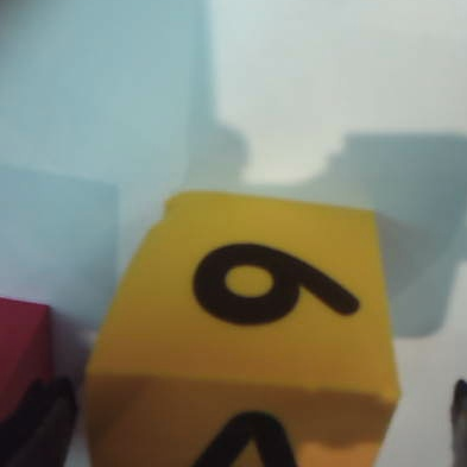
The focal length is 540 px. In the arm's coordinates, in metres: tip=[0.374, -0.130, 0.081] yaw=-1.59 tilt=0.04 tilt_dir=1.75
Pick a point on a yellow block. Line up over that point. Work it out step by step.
Yellow block: at (246, 314)
Where the gripper would land: (260, 399)
Error right in the image ≈ -0.003 m
Error up in the image ≈ 0.015 m
Image right, in the arm's axes = (cos(yaw), sin(yaw)) = (cos(-1.59), sin(-1.59)) = (-0.019, -1.000)
Image up, in the arm's axes = (-sin(yaw), cos(yaw)) = (1.000, -0.019)
Move = error right × image right + error up × image up = -0.003 × (-0.019, -1.000) + 0.015 × (1.000, -0.019) = (0.015, 0.003) m
Goal = tip + move = (0.374, -0.130) + (0.015, 0.003) = (0.389, -0.127) m
Length of the move = √(0.015² + 0.003²) = 0.015 m
Lined up already (within 0.02 m)? 0.015 < 0.02, so yes
